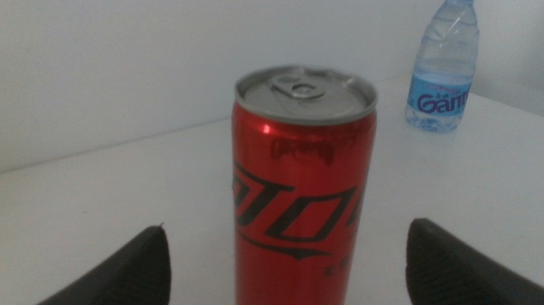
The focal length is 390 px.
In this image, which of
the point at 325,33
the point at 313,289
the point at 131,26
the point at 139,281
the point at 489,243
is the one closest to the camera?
the point at 139,281

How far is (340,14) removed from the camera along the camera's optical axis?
519 millimetres

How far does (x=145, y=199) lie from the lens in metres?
0.337

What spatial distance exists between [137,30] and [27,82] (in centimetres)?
10.9

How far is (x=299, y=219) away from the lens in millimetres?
168

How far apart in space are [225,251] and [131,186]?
12.3 centimetres

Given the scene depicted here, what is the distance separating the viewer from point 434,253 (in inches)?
3.88

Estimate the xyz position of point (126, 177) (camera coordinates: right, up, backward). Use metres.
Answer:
(-0.135, -0.023, -0.365)

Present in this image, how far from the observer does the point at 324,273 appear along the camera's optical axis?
0.603 ft

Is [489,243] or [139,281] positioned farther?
[489,243]

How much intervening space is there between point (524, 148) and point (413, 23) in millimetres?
276

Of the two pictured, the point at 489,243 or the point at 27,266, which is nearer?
the point at 27,266

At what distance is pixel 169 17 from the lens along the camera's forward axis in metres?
0.395

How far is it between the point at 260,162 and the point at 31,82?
291 mm

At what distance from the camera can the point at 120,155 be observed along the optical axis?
401mm

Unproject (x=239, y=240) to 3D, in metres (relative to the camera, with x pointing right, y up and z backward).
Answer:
(-0.016, -0.044, -0.191)

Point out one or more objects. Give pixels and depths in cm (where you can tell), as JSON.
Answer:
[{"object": "red can", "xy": [299, 195], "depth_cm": 16.3}, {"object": "water bottle", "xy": [443, 66]}]

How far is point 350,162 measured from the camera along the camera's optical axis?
0.167 meters
